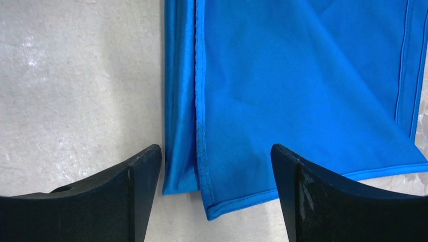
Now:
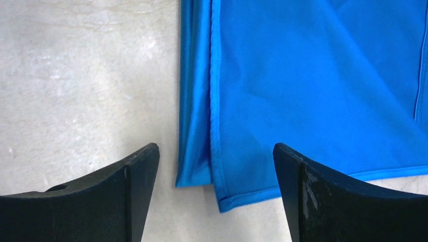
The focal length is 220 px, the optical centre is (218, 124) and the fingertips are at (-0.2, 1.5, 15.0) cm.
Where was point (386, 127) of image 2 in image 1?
[368, 129]
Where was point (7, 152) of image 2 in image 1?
out of view
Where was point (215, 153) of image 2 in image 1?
[201, 160]
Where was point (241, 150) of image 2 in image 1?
[227, 156]
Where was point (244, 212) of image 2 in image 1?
[231, 218]
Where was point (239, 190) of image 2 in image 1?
[227, 197]
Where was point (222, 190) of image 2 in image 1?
[209, 197]
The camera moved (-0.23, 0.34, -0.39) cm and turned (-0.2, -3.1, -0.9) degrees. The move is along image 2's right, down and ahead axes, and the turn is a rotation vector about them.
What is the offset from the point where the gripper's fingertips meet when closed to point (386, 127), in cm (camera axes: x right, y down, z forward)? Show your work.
Match in image 1: (368, 129)
Lens distortion: small
With the camera's turn undone = (368, 129) rotated by (0.2, 3.1, 0.9) degrees = (386, 131)
Disparity in y = 131 - 127 = 4 px, too small to triangulate
Depth ~ 19.9 cm
Right of the camera ~ 15.5 cm
Down from the camera ~ 0.3 cm
Offset = (right, down, depth) - fingertips = (15.5, 0.3, 19.9) - (-0.2, 1.5, 15.0) = (15.7, -1.2, 4.9) cm
Between the fingers? no
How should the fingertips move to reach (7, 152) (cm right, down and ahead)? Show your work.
Match in image 1: out of view, so can't triangulate
Depth ~ 13.2 cm
Right of the camera = (x - centre x) * depth / focal length = (7 - 218) * 13.2 / 220 = -12.7 cm
Down from the camera = (y - centre y) * depth / focal length = (152 - 124) * 13.2 / 220 = 1.7 cm
Offset = (right, down, depth) - fingertips = (-12.7, 1.7, 13.2) - (-0.2, 1.5, 15.0) = (-12.5, 0.2, -1.8) cm
Between the fingers? no
